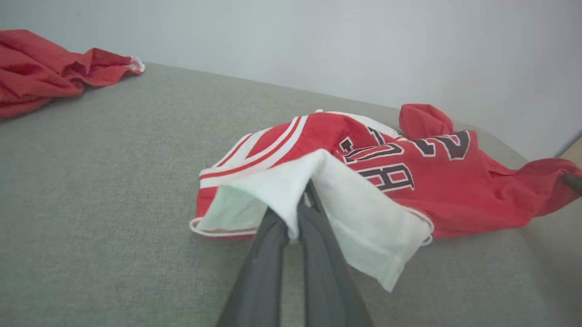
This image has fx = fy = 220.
Point <147, 243> and point <522, 112> differ in depth, and the closer of them is point <147, 243>.
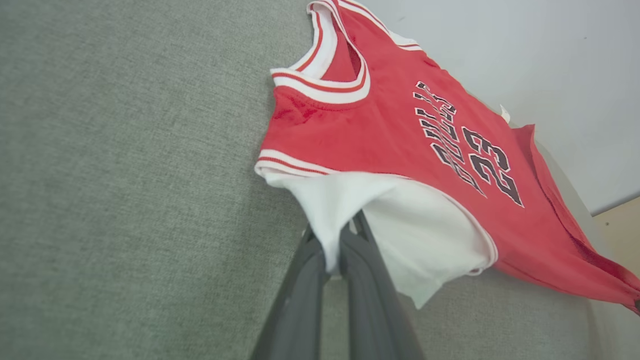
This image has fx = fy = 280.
Point <552, 330> and point <194, 20> differ in depth, and the closer of them is point <194, 20>.
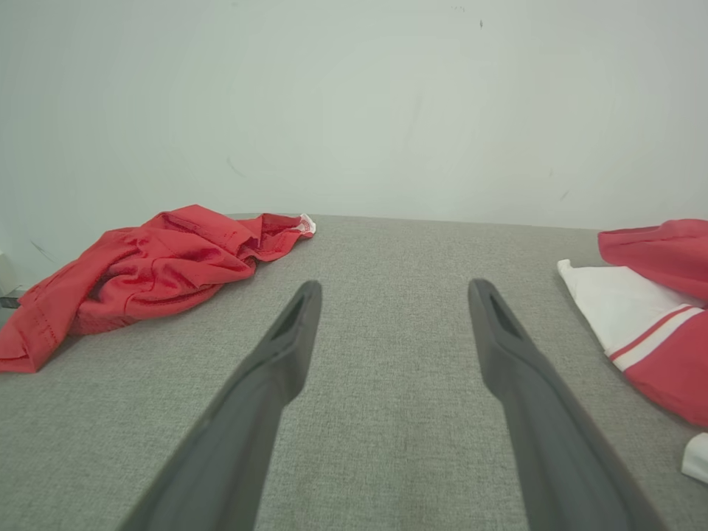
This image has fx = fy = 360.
Point <553, 447> and point <224, 329> differ in depth, and the closer of them is point <553, 447>.
